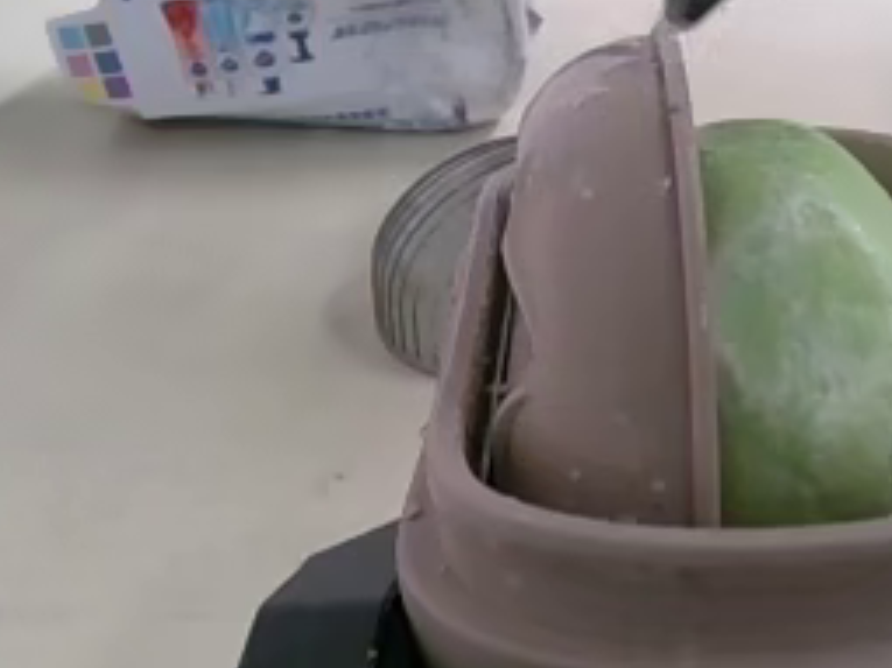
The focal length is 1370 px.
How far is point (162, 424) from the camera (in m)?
0.26
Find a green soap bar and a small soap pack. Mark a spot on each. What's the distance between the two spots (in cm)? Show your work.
Green soap bar: pixel (844, 347), depth ≈ 7.4 cm
Small soap pack: pixel (341, 33), depth ≈ 36.2 cm
Difference in the image plane ≈ 12.8 cm
Depth difference = 36.2 - 7.4 = 28.8 cm
Straight-line distance = √(difference in the image plane² + depth difference²) = √(12.8² + 28.8²) = 31.5 cm
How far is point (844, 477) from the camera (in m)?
0.07
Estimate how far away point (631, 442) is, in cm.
7.1
